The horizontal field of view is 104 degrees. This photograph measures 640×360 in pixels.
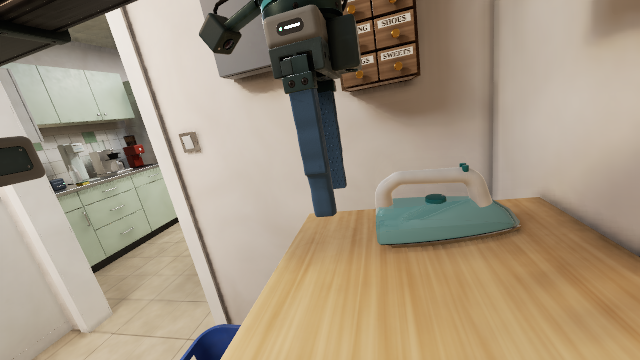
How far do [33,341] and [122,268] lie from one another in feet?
3.21

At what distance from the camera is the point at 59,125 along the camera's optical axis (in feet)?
8.95

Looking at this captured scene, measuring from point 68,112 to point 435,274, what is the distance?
3715mm

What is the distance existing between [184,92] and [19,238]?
1614 mm

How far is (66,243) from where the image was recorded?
1.64 m

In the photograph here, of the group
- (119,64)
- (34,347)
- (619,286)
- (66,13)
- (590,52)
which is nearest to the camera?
(66,13)

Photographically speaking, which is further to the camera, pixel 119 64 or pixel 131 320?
pixel 119 64

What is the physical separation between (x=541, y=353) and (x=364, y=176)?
2.425ft

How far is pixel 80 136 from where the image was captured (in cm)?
298.7

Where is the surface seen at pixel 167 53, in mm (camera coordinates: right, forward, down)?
(-617, 1007, -512)

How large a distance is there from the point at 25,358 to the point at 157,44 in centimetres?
209.9

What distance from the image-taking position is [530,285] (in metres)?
0.36

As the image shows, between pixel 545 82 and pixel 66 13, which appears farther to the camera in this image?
pixel 545 82

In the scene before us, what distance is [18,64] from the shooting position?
2.30 m

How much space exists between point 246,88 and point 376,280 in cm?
85.7

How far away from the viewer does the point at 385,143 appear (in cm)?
92.4

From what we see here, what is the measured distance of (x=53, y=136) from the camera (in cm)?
274.2

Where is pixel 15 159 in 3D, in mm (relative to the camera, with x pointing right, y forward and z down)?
(-591, 483, -40)

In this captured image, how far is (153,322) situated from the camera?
170.1 centimetres

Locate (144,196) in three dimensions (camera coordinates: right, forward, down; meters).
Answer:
(-2.169, 3.076, 0.204)

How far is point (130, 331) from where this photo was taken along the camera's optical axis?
5.436 ft

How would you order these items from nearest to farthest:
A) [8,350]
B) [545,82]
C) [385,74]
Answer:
[545,82], [385,74], [8,350]

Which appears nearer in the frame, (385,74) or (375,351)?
(375,351)
